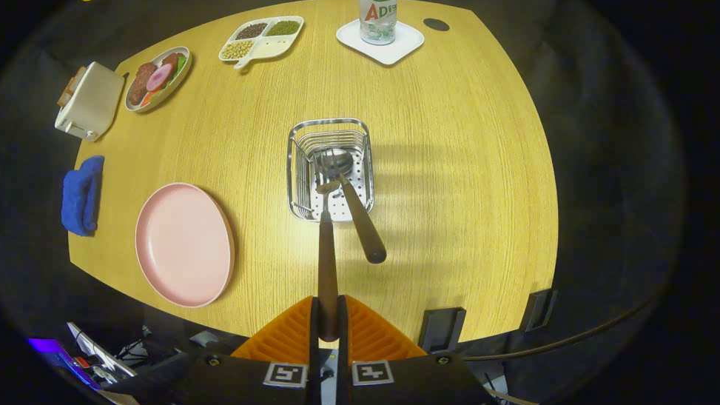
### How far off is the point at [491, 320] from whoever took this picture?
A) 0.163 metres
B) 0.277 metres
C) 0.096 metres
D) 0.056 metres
B) 0.277 metres

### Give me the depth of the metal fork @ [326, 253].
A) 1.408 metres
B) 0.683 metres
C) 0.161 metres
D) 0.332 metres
C) 0.161 metres

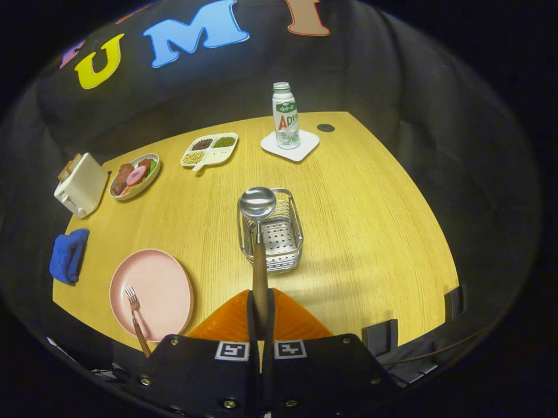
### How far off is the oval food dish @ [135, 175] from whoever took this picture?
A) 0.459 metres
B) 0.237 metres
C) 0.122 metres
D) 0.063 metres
A) 0.459 metres

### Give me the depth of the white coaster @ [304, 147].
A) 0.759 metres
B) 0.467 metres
B) 0.467 metres

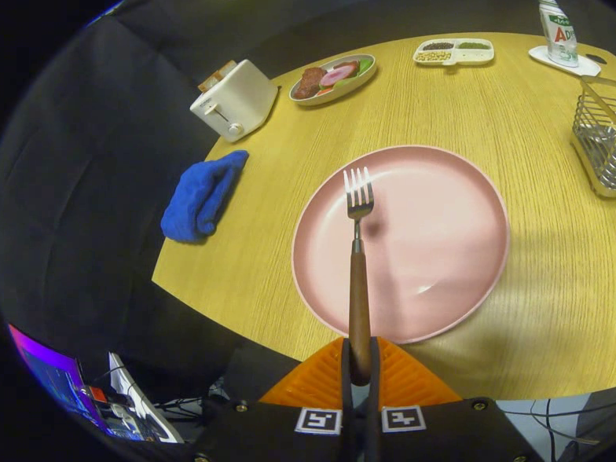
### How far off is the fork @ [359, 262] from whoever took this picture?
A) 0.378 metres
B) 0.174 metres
B) 0.174 metres

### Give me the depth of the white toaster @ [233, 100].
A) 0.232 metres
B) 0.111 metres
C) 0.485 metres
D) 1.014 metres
C) 0.485 metres

